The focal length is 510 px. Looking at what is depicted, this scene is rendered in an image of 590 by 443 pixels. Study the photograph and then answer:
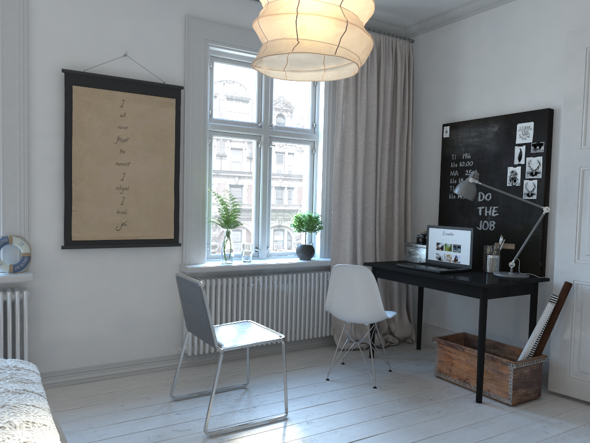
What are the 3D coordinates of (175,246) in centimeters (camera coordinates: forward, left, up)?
(365, 86, -11)

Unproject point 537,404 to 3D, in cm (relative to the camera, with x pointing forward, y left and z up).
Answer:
(319, -151, -108)

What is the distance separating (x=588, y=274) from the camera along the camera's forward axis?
3.19 m

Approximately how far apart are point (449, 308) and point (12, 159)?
344 centimetres

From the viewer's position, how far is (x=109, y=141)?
11.1ft

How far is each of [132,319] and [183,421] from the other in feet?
3.33

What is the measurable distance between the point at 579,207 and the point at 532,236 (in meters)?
0.44

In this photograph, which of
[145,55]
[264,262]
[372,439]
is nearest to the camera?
[372,439]

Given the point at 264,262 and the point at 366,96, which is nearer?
the point at 264,262

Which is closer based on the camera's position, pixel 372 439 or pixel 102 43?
pixel 372 439

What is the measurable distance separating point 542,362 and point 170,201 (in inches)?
107

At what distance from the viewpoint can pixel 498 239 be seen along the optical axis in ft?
12.6

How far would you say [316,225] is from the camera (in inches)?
163

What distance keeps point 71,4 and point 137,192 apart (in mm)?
1245

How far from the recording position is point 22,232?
3158 mm

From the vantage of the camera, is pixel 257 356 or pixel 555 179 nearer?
pixel 555 179

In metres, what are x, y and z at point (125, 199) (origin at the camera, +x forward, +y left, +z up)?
(3.46, 1.14, 0.21)

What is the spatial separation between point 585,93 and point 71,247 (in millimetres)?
3390

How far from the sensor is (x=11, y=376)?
5.85 feet

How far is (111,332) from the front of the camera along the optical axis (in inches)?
138

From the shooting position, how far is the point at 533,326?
3.44 meters

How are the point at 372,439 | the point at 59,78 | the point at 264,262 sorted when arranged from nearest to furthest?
the point at 372,439 → the point at 59,78 → the point at 264,262

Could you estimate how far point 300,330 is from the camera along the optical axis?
4164 mm
